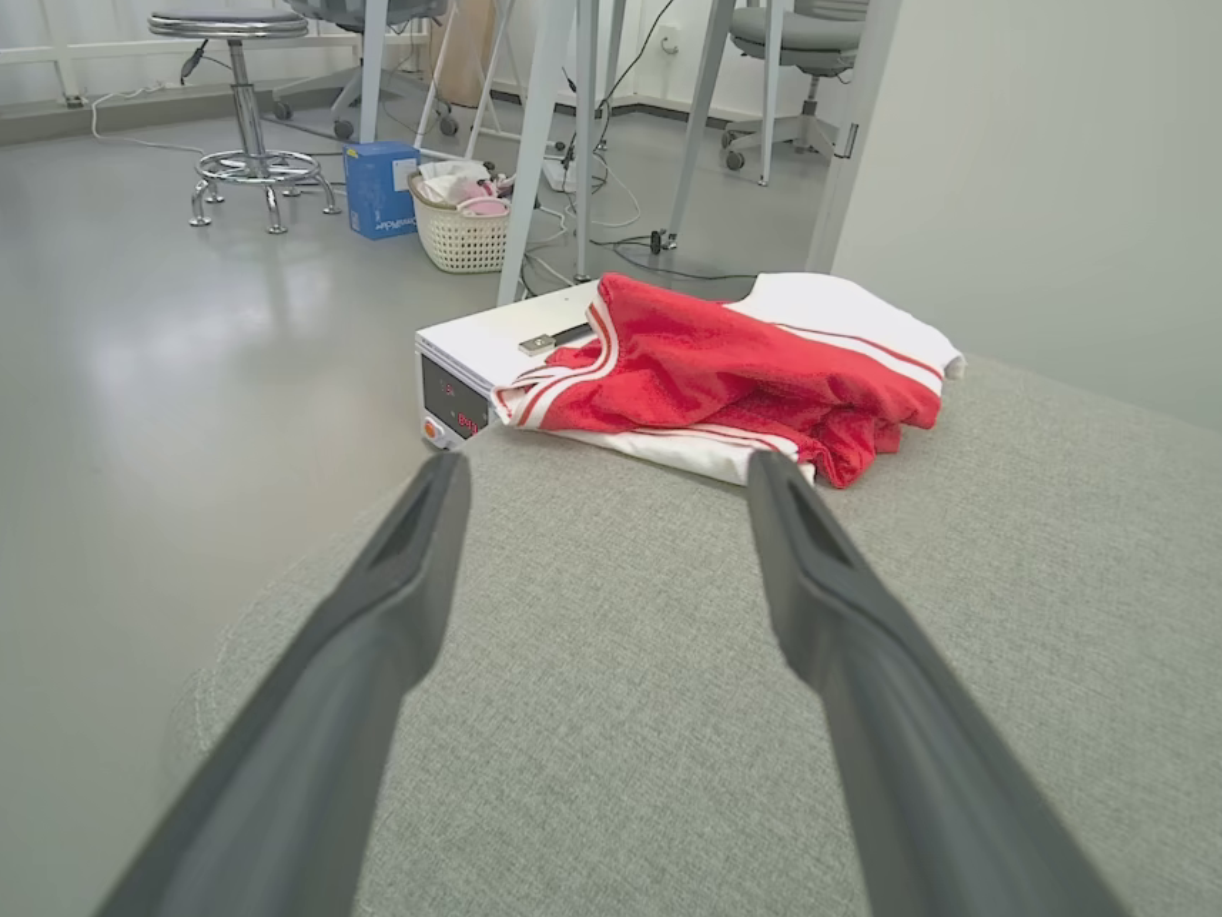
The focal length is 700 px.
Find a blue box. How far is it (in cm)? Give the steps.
Position in the image: (381, 161)
Edge pixels: (381, 141), (381, 237)
Apparent span = 237 − 141 = 96 px
True span ≈ 21.2 cm
Depth = focal length × true span ÷ apparent span = 700 × 21.2 ÷ 96 = 154.6 cm
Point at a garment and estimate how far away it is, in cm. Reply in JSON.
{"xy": [799, 371], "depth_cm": 31.7}
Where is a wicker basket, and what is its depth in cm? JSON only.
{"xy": [462, 240], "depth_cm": 144.5}
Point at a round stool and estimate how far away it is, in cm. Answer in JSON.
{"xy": [267, 168], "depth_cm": 166.9}
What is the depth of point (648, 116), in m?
3.18
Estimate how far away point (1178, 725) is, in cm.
23.4
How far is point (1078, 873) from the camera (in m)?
0.05
